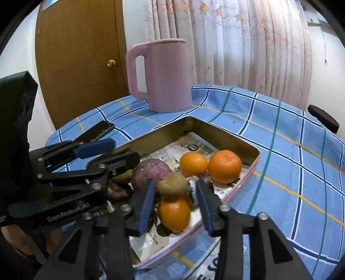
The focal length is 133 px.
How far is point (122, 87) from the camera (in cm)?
93.0
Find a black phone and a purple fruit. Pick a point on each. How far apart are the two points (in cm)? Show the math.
Black phone: pixel (97, 131), depth ≈ 30.8 cm
Purple fruit: pixel (148, 172), depth ≈ 13.8 cm
Difference across the image ≈ 19.1 cm
Depth difference = 30.8 - 13.8 = 17.0 cm
Straight-line distance = √(difference across the image² + depth difference²) = √(19.1² + 17.0²) = 25.6 cm
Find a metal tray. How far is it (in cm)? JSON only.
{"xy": [224, 133], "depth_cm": 19.4}
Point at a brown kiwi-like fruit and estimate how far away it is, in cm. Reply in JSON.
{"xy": [172, 185], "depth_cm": 11.6}
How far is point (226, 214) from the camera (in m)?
0.068
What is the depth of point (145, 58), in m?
0.299
